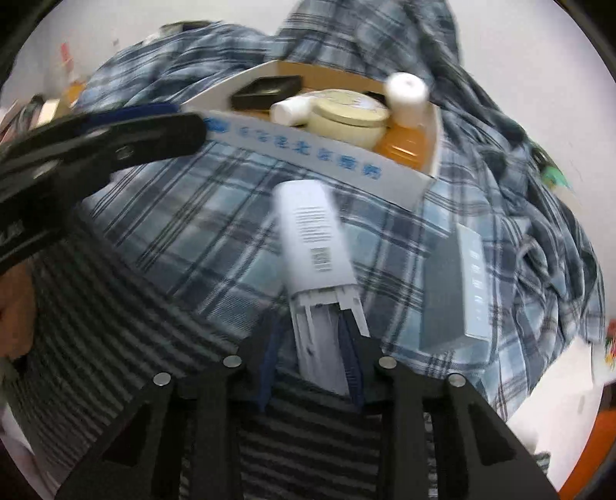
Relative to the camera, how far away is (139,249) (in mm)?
141

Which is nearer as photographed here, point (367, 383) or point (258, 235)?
point (367, 383)

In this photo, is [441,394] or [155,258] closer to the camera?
[441,394]

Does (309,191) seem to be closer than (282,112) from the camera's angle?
Yes

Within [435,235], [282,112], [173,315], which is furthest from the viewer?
[282,112]

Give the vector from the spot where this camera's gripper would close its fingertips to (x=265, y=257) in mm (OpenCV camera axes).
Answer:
(-27, -36, 17)

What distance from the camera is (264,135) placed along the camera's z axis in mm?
172

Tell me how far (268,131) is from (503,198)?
26.4cm

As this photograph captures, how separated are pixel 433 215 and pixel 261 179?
0.479 ft

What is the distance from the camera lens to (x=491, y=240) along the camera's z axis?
157 millimetres

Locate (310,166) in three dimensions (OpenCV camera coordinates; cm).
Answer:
(0.2, -7.3, 18.3)

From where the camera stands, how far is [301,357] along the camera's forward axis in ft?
0.369

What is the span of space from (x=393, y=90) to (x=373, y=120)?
0.040 metres

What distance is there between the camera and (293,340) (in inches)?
4.82

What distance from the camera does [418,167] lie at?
0.637 ft

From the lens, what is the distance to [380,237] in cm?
16.1

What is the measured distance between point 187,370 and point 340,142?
167mm

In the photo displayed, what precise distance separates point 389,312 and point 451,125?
0.893 feet

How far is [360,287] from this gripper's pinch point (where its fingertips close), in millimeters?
38

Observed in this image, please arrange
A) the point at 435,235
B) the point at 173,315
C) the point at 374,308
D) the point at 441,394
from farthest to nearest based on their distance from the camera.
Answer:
the point at 435,235, the point at 374,308, the point at 173,315, the point at 441,394

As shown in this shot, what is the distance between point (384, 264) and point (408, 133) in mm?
154

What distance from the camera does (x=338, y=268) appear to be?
0.128m

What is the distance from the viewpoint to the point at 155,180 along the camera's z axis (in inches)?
6.92

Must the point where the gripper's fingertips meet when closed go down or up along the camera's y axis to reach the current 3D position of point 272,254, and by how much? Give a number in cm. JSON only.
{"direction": "up", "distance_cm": 3.8}

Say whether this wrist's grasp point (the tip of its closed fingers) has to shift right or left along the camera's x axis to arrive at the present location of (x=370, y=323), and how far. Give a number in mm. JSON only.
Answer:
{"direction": "right", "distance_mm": 36}

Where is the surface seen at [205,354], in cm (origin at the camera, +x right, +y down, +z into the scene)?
(-4.8, 4.6, 9.8)

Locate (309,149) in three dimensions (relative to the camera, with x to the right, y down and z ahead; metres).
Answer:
(0.002, -0.082, 0.167)
